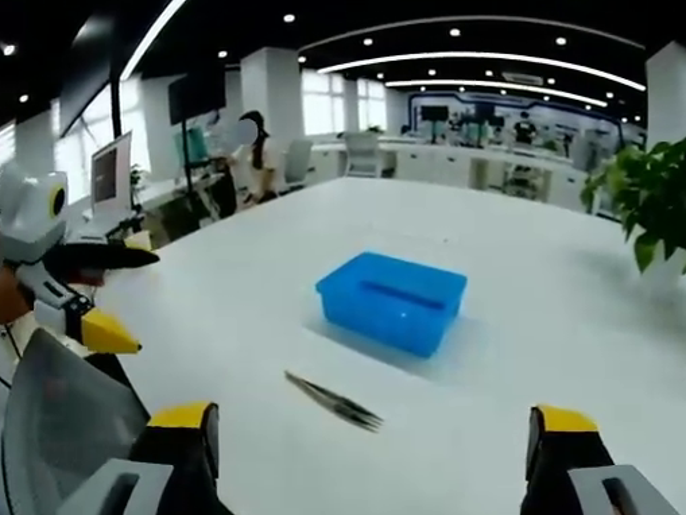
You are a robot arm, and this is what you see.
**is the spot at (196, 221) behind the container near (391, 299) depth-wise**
yes

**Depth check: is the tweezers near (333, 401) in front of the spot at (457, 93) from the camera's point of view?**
yes

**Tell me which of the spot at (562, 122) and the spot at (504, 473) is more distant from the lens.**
spot at (562, 122)

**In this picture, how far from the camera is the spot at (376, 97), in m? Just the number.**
5.61

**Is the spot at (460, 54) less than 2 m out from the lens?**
no

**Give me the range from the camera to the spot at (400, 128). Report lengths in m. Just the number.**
5.59

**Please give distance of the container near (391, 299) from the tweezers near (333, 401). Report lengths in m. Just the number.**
0.18

